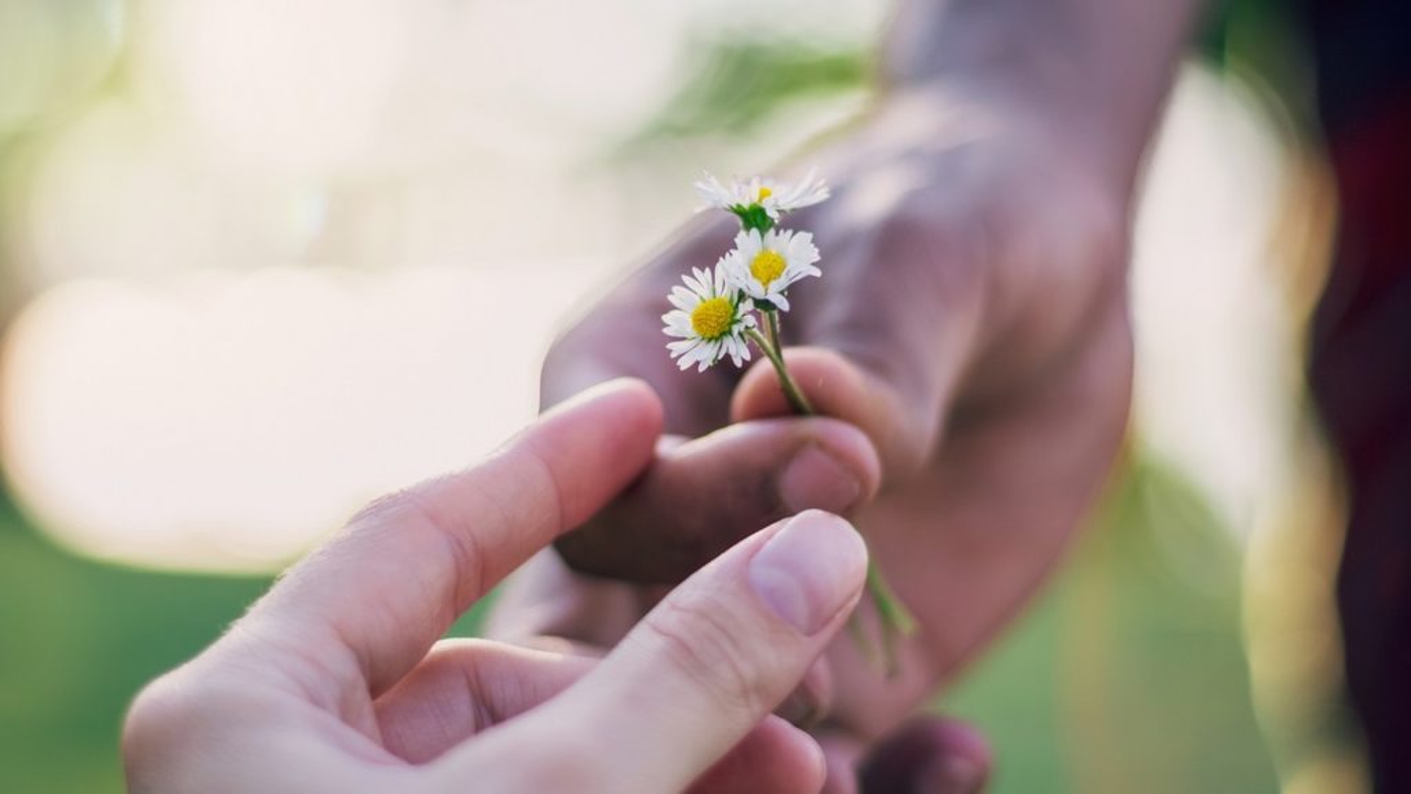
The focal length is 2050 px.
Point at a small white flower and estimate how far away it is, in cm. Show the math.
Position in the image: (764, 193)
Opposite edges: (697, 190), (830, 193)
Size in the image = √((830 - 697)² + (193 - 190)²) = 133 px
True size ≈ 2.1 cm
Distance = focal length × true size / size in the image = 2050 × 2.1 / 133 = 32.4 cm
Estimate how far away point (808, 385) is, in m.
0.36
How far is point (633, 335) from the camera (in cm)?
40.2
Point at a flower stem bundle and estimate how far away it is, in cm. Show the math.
Position in the image: (755, 321)
Opposite edges: (713, 177), (890, 673)
Size in the image = √((890 - 713)² + (673 - 177)²) = 527 px
True size ≈ 8.4 cm
Distance = focal length × true size / size in the image = 2050 × 8.4 / 527 = 32.7 cm
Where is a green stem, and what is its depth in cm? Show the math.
Position in the image: (875, 581)
Opposite edges: (762, 313), (897, 672)
Size in the image = √((897 - 762)² + (672 - 313)²) = 384 px
True size ≈ 7.1 cm
Distance = focal length × true size / size in the image = 2050 × 7.1 / 384 = 37.9 cm
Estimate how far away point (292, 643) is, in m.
0.30
